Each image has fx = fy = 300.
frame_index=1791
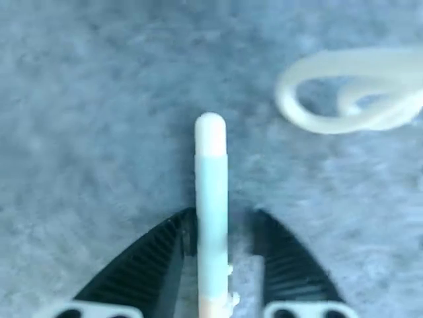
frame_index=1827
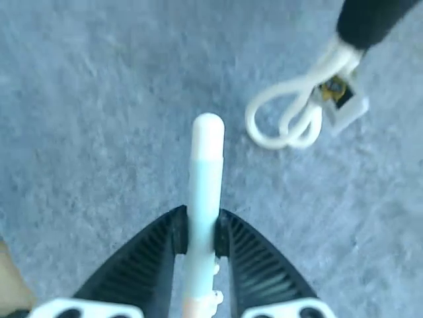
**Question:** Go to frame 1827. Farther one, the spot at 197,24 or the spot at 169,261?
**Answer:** the spot at 197,24

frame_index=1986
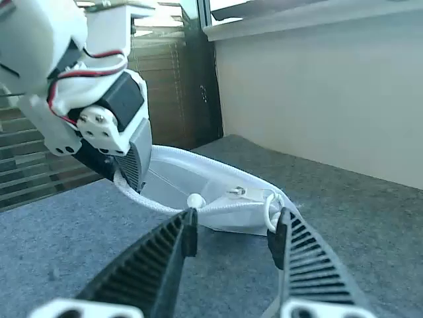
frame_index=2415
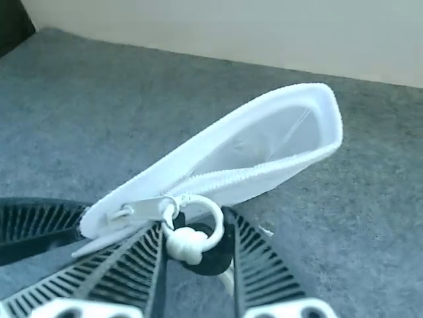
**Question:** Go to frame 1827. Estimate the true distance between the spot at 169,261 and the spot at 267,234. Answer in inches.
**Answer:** 3.6 inches

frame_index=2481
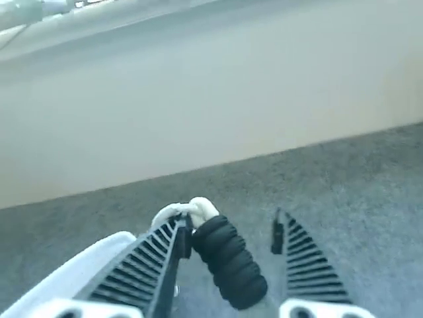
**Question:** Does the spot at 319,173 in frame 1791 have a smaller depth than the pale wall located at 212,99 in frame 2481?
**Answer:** yes

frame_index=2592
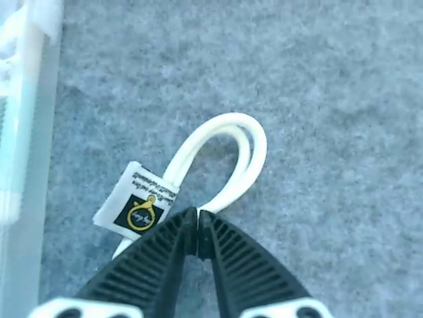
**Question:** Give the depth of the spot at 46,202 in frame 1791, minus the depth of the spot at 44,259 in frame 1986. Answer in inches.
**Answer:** -9.6 inches

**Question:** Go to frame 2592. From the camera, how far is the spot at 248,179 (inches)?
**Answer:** 5.1 inches

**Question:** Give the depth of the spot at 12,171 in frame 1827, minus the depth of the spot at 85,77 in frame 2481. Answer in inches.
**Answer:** -9.7 inches

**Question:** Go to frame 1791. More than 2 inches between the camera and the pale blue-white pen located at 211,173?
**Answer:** yes

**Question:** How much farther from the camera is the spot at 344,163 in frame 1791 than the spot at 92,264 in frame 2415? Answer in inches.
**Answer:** 1.0 inches

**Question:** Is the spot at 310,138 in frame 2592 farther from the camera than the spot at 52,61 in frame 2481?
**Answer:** no

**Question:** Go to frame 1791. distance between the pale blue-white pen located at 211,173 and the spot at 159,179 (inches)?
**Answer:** 0.9 inches

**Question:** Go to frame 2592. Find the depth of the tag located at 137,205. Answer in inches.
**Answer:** 4.7 inches

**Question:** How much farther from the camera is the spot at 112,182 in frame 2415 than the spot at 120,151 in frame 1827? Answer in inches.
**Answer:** 6.6 inches

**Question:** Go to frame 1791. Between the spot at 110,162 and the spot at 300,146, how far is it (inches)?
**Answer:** 2.8 inches

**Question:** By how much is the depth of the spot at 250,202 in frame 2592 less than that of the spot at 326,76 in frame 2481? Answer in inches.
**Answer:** 12.0 inches

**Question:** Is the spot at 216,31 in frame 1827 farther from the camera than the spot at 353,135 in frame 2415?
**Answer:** no

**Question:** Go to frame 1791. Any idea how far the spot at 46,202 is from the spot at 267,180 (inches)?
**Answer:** 3.5 inches

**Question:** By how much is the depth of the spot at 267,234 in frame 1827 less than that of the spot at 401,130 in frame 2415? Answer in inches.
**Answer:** 7.1 inches

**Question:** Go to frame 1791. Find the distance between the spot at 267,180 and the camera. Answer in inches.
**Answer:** 4.5 inches

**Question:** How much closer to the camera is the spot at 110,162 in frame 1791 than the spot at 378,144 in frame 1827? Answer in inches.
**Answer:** 2.9 inches

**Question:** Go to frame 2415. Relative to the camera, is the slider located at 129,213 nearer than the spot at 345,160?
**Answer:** yes

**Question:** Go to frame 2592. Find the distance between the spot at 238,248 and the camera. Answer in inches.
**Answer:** 4.0 inches

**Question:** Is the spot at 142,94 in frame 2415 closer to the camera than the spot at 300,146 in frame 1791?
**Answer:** no

